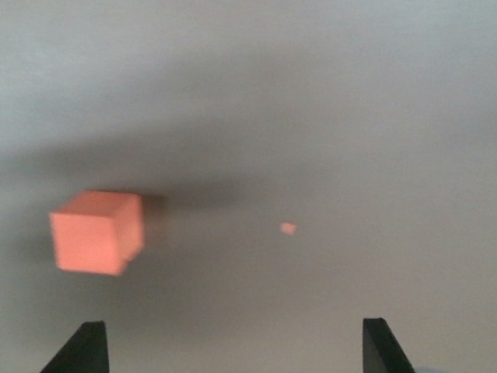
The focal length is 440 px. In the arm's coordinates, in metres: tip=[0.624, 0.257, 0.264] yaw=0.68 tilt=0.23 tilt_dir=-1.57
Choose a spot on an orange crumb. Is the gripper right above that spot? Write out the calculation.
Orange crumb: at (286, 228)
Going straight down, the gripper lands at: (290, 148)
Gap right in the image ≈ -0.002 m
Gap up in the image ≈ -0.084 m
Image right, in the arm's axes = (cos(yaw), sin(yaw)) = (cos(0.68), sin(0.68)) = (0.778, 0.629)
Image up, in the arm's axes = (-sin(yaw), cos(yaw)) = (-0.629, 0.778)
Move = gap right * image right + gap up * image up = -0.002 * (0.778, 0.629) + (-0.084) * (-0.629, 0.778) = (0.051, -0.067) m
Target = tip + move = (0.624, 0.257) + (0.051, -0.067) = (0.675, 0.190) m
Length of the move = sqrt(0.051^2 + (-0.067)^2) = 0.084 m
Lined up (within 0.02 m)? 0.084 >= 0.02, so no
